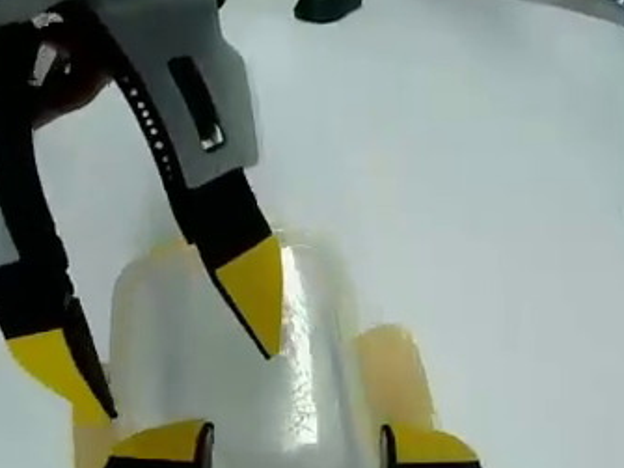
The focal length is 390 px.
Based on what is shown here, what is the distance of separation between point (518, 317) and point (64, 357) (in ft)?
0.827

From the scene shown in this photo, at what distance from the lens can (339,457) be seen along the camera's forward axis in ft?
0.623

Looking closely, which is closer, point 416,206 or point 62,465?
point 62,465

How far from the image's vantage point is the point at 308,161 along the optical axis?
0.306 meters

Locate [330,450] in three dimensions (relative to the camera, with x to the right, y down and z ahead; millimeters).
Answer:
(12, 118, 192)

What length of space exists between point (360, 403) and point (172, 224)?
0.179m

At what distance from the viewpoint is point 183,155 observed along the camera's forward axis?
0.096 metres

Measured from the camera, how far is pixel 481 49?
414mm

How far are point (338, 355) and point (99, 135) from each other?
0.299m

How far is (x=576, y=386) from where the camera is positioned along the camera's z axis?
0.666ft

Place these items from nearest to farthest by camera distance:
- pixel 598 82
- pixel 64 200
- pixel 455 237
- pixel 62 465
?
pixel 62 465
pixel 455 237
pixel 64 200
pixel 598 82

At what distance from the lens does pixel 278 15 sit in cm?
45.3

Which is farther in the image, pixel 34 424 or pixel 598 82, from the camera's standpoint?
pixel 598 82

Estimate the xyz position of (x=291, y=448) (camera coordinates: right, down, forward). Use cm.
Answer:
(-1.0, 11.8, 19.3)

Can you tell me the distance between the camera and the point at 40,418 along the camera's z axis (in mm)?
192

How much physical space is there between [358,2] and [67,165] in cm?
40.2

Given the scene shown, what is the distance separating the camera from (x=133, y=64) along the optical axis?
8.3 cm

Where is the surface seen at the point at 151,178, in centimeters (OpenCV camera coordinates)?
(-13.0, -4.6, 30.0)

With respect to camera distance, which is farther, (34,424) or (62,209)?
(62,209)

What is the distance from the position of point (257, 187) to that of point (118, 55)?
20.8cm

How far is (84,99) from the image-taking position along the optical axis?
0.354 feet

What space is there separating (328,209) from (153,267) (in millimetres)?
130

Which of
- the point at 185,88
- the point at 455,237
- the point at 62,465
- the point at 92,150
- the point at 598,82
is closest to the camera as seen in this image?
the point at 185,88
